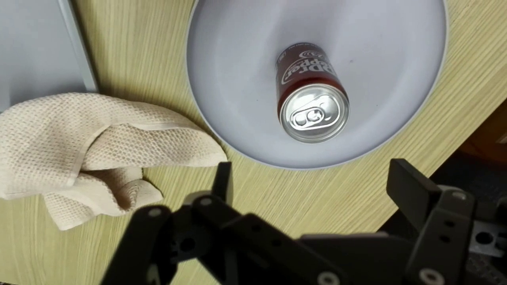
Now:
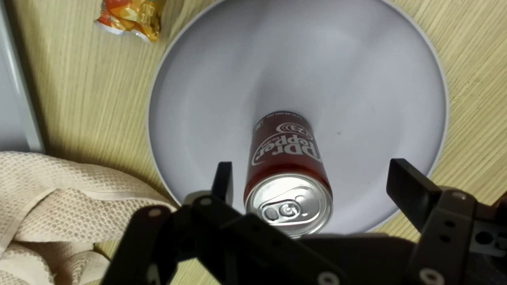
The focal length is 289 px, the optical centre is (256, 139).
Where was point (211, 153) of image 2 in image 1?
[241, 87]
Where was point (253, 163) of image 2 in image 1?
[283, 82]
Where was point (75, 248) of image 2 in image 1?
[128, 177]
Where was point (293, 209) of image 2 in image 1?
[318, 115]
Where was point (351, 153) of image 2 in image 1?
[362, 79]
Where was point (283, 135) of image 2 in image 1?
[305, 59]
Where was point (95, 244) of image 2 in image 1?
[143, 174]
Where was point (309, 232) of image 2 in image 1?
[331, 134]
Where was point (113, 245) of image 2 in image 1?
[159, 173]
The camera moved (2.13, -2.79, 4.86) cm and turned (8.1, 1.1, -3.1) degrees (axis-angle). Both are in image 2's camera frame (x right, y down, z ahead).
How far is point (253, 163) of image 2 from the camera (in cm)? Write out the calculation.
In image 1: (283, 82)
Lens distortion: small
Without the rotation = (283, 82) rotated by (-8.1, -1.1, 3.1) degrees = (279, 125)
Shift in y = 125 - 163 = -38 px
Pixels from centre = 125 - 139 = -14 px
Depth = (focal length * move down - pixels from centre * move ahead) / shift = (289 * (-2.79) - (-14) * 4.86) / (-38) = (-806.31 - (-68.04)) / (-38) = -738.27 / (-38) = 19.4 cm
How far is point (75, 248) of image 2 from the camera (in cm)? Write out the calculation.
In image 1: (128, 177)
Lens distortion: small
Without the rotation = (128, 177) rotated by (-8.1, -1.1, 3.1) degrees = (115, 213)
Shift in x = 115 - 75 = 40 px
Pixels from centre = 115 - 256 = -141 px
Depth = (focal length * move right - pixels from centre * move ahead) / shift = (289 * 2.13 - (-141) * 4.86) / 40 = (615.57 - (-685.26)) / 40 = 1300.83 / 40 = 32.5 cm
